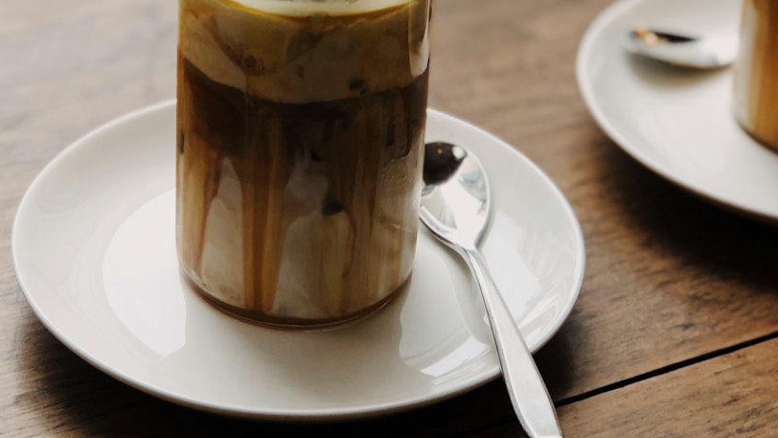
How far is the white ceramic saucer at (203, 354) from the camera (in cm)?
51.1
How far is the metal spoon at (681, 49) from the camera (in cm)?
69.8
